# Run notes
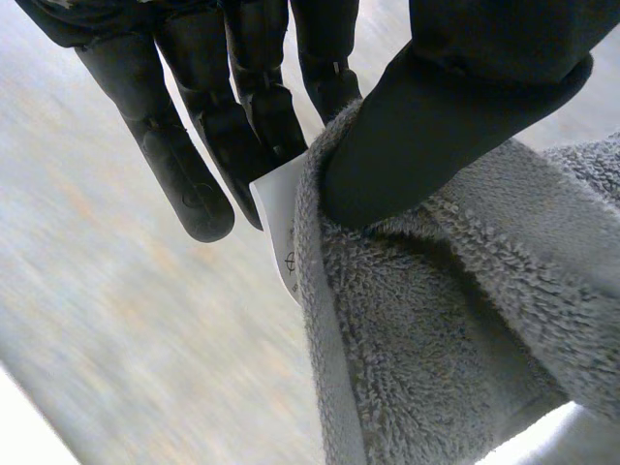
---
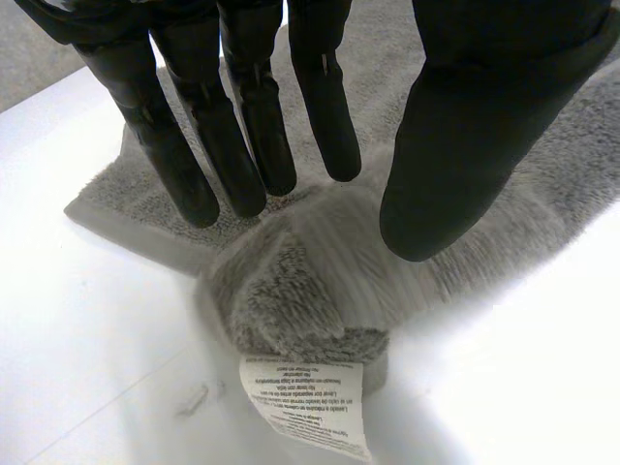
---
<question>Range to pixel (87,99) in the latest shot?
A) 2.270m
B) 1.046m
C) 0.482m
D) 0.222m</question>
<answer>C)</answer>
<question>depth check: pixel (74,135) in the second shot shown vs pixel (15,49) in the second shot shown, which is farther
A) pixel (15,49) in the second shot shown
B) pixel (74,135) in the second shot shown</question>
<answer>A)</answer>
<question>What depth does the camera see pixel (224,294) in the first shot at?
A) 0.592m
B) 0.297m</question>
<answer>A)</answer>
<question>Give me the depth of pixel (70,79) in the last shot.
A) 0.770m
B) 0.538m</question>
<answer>B)</answer>
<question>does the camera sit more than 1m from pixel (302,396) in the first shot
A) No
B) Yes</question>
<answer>A)</answer>
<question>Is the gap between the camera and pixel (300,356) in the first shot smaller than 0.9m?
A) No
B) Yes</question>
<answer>B)</answer>
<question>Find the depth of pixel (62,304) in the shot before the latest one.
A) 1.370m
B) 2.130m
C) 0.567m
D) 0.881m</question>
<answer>C)</answer>
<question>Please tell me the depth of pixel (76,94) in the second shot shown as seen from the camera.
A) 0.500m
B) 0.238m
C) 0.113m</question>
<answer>A)</answer>
